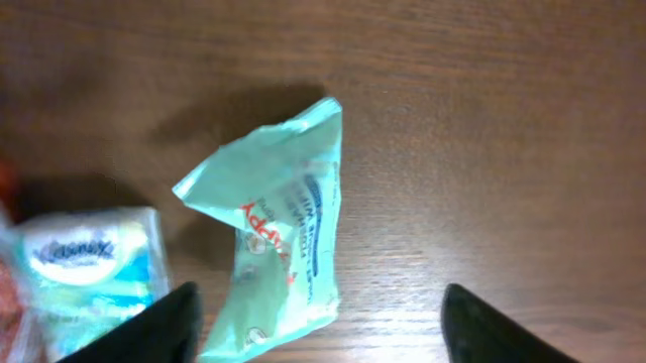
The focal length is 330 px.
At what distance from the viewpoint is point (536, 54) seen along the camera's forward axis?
19.2cm

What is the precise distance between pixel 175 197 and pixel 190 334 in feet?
0.32

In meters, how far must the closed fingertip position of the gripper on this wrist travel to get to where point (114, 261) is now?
0.10

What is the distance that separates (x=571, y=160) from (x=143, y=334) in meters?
0.25

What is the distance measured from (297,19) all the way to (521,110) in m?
0.14

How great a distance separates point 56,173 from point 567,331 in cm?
35.0

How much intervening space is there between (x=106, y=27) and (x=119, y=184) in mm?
73

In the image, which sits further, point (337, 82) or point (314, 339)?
point (314, 339)

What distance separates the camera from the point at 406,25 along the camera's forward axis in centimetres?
17.3

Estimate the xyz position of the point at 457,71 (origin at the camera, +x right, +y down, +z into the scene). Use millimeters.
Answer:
(78, -62, 184)

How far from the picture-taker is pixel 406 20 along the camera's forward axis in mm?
172

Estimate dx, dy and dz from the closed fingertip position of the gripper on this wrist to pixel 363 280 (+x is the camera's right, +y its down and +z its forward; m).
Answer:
(0.027, 0.027, 0.107)

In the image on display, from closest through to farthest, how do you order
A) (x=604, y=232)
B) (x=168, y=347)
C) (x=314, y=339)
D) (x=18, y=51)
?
(x=168, y=347)
(x=18, y=51)
(x=314, y=339)
(x=604, y=232)

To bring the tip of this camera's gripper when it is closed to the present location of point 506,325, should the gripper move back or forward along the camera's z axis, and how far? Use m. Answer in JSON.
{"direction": "back", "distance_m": 0.027}

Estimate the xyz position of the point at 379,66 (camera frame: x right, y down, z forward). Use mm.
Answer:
(32, -61, 175)

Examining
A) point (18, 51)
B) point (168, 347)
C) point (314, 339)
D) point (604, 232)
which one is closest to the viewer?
point (168, 347)

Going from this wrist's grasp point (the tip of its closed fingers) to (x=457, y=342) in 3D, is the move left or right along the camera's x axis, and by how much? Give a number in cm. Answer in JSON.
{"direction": "right", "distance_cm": 3.5}

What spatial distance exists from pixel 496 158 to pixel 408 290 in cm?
10.0

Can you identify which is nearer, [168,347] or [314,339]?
[168,347]

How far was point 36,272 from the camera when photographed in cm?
13.4

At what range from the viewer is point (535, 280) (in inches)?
9.05

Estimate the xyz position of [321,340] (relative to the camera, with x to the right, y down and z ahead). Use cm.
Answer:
(0.1, 10.1, 20.5)

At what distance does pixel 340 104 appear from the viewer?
17.5cm

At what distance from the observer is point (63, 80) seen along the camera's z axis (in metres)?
0.15

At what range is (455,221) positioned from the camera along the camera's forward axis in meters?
0.21

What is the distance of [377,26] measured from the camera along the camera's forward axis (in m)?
0.17

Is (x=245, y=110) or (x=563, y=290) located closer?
(x=245, y=110)
